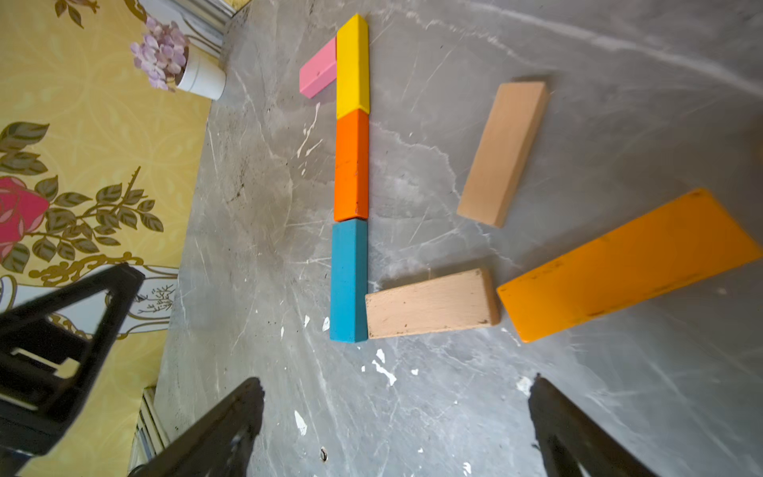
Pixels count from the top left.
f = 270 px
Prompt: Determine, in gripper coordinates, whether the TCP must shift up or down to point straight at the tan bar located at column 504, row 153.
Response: It's up in the gripper's frame.

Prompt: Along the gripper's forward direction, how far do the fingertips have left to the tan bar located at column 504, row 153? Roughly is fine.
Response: Around 0.10 metres forward.

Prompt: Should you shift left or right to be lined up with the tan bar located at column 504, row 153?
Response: right

